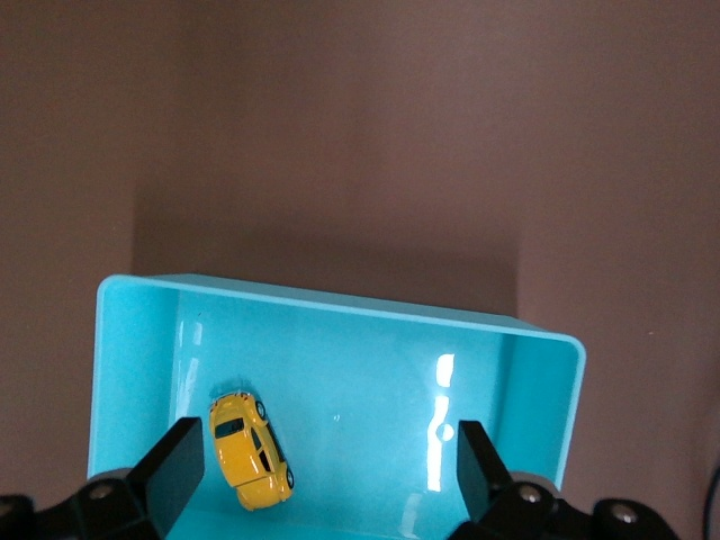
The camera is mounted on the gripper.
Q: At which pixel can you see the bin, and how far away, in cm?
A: x=540, y=394, 32.6 centimetres
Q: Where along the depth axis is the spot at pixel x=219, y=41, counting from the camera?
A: 36.1 centimetres
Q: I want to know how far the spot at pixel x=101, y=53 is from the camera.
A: 36.5 centimetres
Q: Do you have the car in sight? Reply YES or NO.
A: YES
